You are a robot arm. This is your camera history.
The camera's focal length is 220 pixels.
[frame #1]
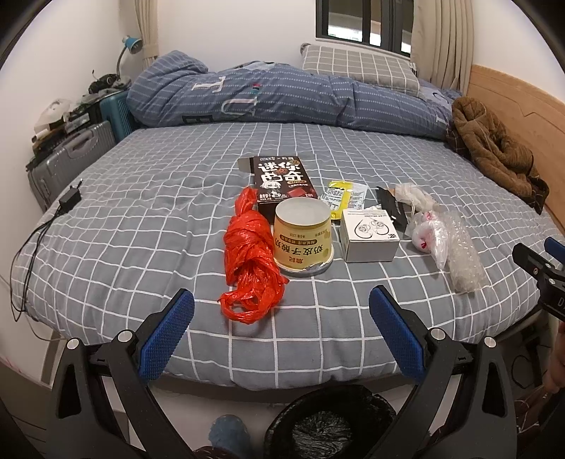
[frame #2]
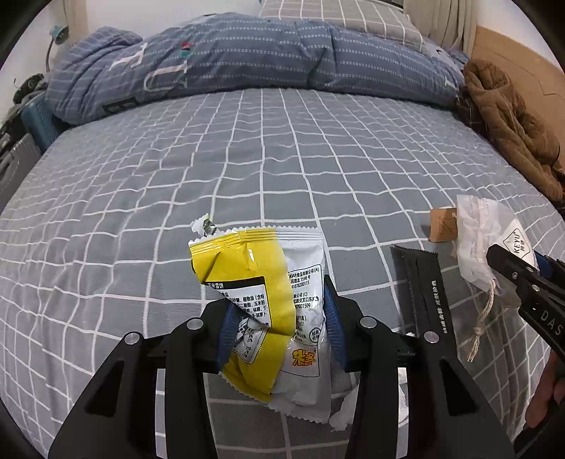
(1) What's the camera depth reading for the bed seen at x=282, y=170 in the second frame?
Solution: 248 mm
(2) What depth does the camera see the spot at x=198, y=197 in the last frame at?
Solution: 217 mm
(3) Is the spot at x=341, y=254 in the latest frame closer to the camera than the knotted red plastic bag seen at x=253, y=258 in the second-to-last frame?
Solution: yes
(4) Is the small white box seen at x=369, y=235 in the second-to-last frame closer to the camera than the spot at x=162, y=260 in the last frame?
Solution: no
